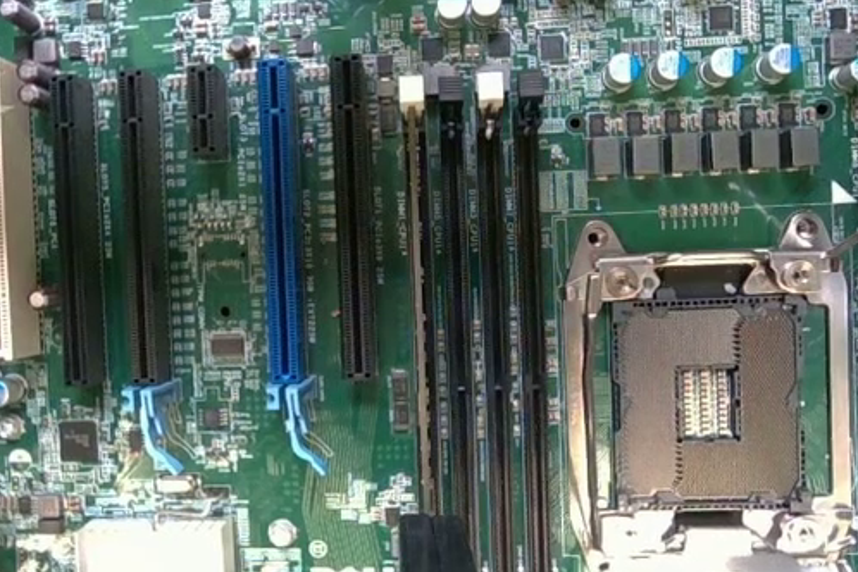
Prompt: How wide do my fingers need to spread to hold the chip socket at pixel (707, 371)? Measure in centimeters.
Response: 4.9

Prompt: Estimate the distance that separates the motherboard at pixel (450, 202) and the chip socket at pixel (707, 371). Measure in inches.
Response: 3.4

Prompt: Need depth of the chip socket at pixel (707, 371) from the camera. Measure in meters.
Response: 0.187

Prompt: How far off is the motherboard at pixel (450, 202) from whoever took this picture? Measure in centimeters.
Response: 19.0

